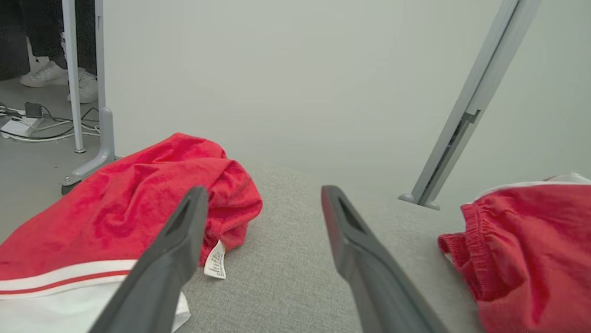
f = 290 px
[request] Tell me the distance from the viewpoint to pixel (254, 46). I need it in metres. Leave out the unit.
[reply] 0.732
[request] Tell me the distance from the viewpoint to pixel (344, 230). I need it in metres. Leave out the unit.
[reply] 0.083
[request] Tell me the distance from the viewpoint to pixel (578, 155). I need it in metres. Leave out the unit.
[reply] 0.724
[request] Tell me the distance from the viewpoint to pixel (135, 303). I need it in metres. Leave out the unit.
[reply] 0.057
[request] Tell me the distance from the viewpoint to pixel (540, 164). I need it in metres. Leave out the unit.
[reply] 0.746
[request] Tell me the distance from the viewpoint to pixel (297, 37). I need it in metres. Leave out the unit.
[reply] 0.712
